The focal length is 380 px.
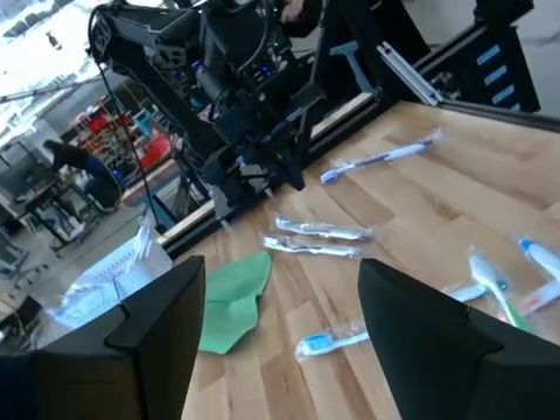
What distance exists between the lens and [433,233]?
40.9 cm

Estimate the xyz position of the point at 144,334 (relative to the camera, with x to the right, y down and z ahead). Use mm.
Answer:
(-23, 21, 61)

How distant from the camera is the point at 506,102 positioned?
759 millimetres

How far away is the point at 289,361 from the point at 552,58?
2.763 meters

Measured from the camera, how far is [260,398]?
0.363 meters

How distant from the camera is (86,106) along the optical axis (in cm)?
486.3

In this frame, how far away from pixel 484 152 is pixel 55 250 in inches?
218.54

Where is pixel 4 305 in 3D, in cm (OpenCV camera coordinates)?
(-278.6, 96.1, 359.2)

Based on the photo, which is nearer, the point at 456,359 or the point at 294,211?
the point at 456,359

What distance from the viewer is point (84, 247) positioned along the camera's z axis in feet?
15.437

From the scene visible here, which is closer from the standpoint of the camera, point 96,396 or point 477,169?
point 96,396

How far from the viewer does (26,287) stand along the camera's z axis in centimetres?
452.3

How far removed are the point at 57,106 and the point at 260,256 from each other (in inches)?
205.52

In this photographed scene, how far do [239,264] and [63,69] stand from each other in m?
5.106

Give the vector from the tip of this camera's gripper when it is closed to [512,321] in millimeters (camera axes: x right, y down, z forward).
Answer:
(162, 59, 166)

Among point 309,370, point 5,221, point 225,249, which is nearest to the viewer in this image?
point 309,370

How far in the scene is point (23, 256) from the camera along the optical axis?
4656 mm

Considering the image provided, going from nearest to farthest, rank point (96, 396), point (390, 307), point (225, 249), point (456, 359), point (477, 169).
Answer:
point (96, 396) → point (456, 359) → point (390, 307) → point (477, 169) → point (225, 249)

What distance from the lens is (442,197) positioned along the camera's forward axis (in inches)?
17.62

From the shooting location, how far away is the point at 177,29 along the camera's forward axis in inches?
18.74

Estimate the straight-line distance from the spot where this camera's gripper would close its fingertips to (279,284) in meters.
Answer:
0.394

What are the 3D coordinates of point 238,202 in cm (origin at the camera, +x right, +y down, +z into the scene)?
(-8.3, -1.5, 74.0)

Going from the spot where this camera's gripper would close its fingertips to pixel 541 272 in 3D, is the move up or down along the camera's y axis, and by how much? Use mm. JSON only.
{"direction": "down", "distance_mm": 29}

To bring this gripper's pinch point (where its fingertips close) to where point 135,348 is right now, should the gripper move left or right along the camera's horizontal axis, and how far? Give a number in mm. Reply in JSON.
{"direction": "left", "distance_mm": 25}

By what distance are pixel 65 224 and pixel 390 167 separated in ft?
17.518

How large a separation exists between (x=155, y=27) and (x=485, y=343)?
21.59 inches

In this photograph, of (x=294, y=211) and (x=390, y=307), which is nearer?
(x=390, y=307)
